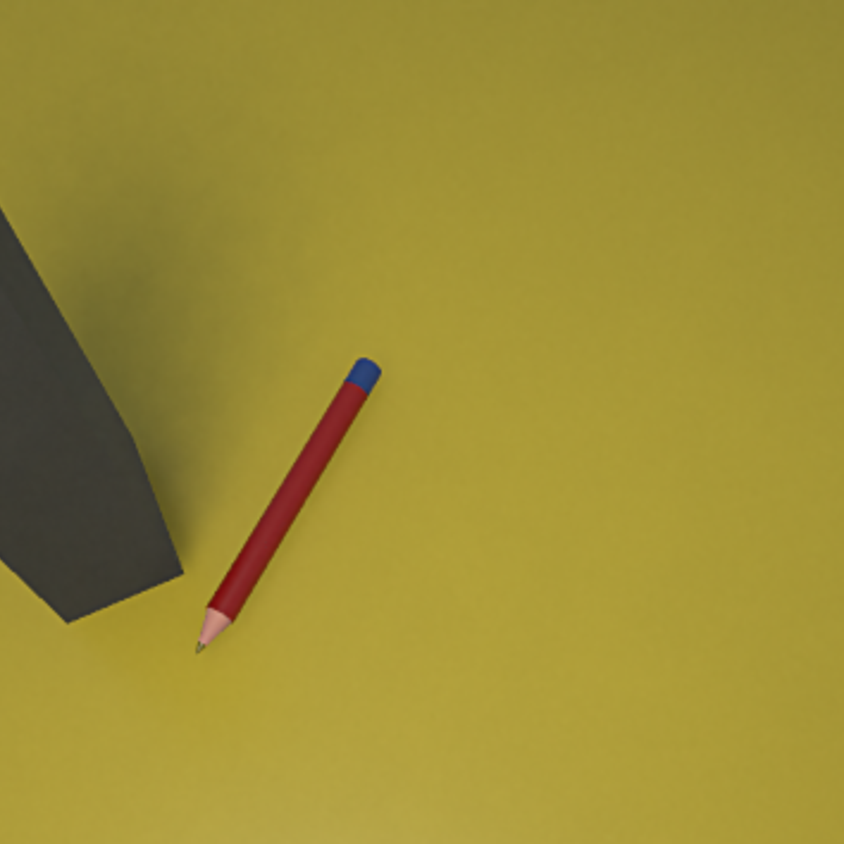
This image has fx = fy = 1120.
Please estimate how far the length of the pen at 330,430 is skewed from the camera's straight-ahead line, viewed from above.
~30 deg

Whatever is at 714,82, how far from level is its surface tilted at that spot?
~0 deg

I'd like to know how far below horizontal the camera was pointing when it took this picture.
~63 deg

